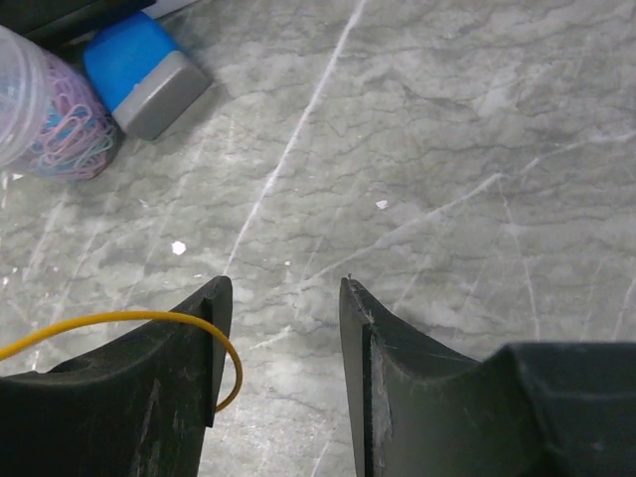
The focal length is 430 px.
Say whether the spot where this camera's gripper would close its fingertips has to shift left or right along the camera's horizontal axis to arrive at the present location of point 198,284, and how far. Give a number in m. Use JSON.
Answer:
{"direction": "left", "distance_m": 0.045}

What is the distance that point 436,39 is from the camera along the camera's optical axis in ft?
0.59

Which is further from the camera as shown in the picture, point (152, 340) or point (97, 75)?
point (97, 75)

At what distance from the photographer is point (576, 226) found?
6.38 inches

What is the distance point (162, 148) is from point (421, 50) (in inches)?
5.05

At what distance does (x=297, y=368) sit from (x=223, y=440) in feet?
0.16

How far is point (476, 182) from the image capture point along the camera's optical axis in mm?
172

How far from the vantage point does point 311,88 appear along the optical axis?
191 millimetres

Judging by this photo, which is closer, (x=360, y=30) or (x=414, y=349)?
(x=414, y=349)

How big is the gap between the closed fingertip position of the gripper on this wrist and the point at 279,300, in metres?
0.04

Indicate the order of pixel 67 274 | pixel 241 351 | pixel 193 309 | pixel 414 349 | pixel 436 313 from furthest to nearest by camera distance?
pixel 67 274 > pixel 241 351 > pixel 436 313 > pixel 193 309 > pixel 414 349

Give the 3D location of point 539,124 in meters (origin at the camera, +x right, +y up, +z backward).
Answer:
(0.084, 0.044, -0.167)

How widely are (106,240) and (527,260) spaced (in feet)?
0.64

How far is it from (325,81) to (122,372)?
0.16m

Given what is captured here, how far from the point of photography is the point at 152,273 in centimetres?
20.7

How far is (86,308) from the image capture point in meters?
0.22

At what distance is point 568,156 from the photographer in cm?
16.4

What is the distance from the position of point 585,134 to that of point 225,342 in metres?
0.15

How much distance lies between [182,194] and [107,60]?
0.07m

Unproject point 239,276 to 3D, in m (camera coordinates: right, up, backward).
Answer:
(-0.036, -0.017, -0.196)

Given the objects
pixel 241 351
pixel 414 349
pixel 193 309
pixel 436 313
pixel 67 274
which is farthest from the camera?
pixel 67 274

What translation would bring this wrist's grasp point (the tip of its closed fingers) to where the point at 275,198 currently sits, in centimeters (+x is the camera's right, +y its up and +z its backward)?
(-0.8, 3.6, -4.4)

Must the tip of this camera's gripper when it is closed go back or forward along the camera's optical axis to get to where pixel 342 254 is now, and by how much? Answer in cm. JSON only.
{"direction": "forward", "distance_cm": 3.5}

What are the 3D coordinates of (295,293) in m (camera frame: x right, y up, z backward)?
(-0.010, -0.024, -0.188)

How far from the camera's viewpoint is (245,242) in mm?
196

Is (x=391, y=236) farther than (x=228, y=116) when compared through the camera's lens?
No

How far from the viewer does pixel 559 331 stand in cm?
16.2
